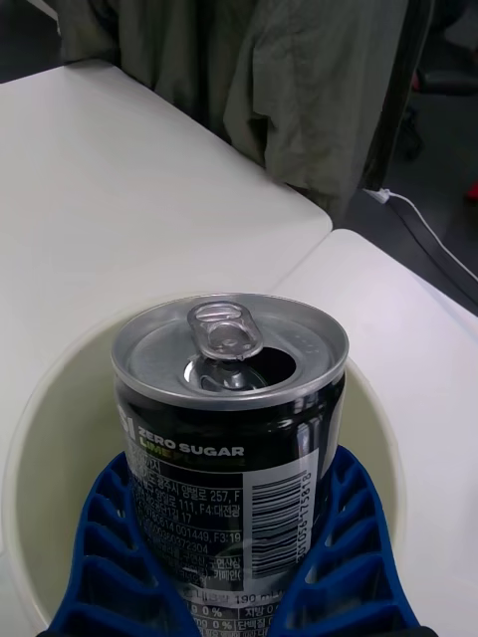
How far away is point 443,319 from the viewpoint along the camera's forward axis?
1.982 ft

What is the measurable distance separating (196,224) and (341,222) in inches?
10.03

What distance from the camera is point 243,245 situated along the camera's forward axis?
1.985ft

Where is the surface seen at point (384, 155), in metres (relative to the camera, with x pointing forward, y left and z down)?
(0.631, -0.238, -0.268)

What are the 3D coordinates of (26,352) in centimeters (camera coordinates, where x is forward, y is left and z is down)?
(45.1, 24.5, 3.7)

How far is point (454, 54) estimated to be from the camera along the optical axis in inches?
77.31

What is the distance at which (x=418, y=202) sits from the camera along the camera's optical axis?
2.134 meters

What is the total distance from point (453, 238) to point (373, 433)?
6.962ft

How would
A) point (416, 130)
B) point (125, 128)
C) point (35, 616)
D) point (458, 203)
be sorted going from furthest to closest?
1. point (416, 130)
2. point (458, 203)
3. point (125, 128)
4. point (35, 616)

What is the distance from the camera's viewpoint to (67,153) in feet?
2.088

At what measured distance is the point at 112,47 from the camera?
2.469 feet

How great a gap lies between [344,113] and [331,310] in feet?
0.943

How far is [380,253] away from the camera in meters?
0.655

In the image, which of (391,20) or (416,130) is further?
(416,130)

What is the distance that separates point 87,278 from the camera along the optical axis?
0.519m

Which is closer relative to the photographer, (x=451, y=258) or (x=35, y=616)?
(x=35, y=616)

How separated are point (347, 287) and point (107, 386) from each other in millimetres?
430

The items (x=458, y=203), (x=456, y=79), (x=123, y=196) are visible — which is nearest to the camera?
(x=123, y=196)

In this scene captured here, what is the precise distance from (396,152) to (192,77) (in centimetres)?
204.7

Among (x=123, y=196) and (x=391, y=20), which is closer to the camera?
(x=391, y=20)

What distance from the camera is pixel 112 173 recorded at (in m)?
0.632

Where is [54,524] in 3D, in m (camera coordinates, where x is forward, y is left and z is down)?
(0.204, 0.097, 0.107)

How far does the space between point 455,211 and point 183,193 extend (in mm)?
2025
